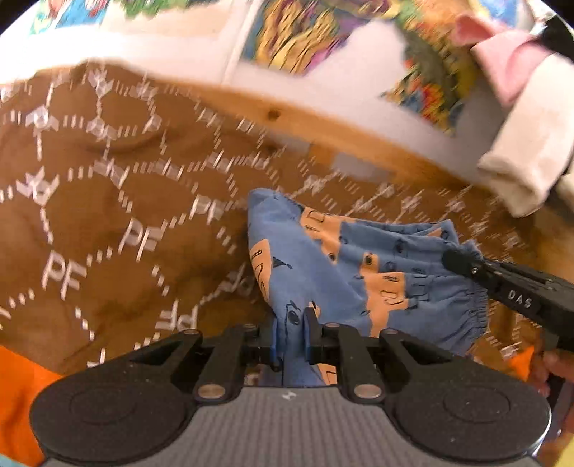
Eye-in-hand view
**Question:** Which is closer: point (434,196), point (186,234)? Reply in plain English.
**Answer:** Point (186,234) is closer.

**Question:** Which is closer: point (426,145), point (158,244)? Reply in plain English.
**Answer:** Point (158,244) is closer.

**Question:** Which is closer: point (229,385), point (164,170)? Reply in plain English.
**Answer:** Point (229,385) is closer.

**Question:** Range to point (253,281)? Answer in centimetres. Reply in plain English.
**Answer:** Looks like 24.8 centimetres.

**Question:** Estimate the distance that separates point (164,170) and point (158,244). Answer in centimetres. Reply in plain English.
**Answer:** I get 9.1 centimetres.

